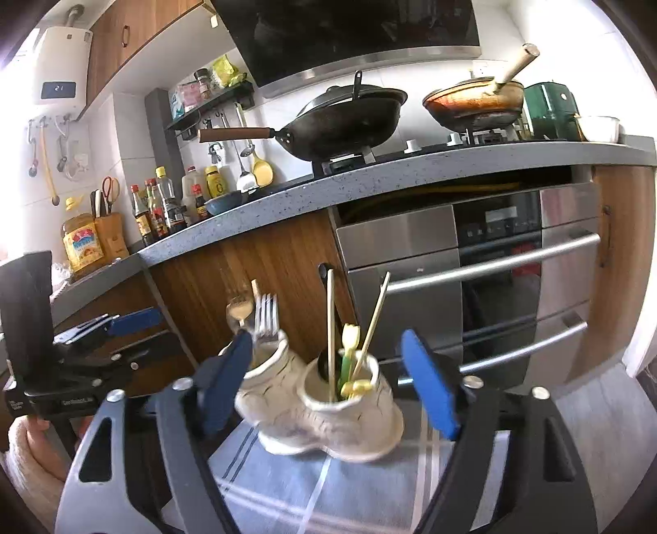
As for the surface at (205, 74) and the surface at (217, 420), the farther away is the surface at (205, 74).
The surface at (305, 293) sits 19 in from the camera.
Looking through the camera, the surface at (499, 90) is about 15 in away.
The real-world distance between the surface at (515, 129) and the surface at (435, 376) is approximately 29 in.
Going straight from the surface at (499, 90) to the surface at (305, 191) covers 21 in.
In the depth comparison of the surface at (515, 129) and the surface at (305, 191), the closer one is the surface at (305, 191).
The range from the camera to the surface at (435, 376) is 3 in.
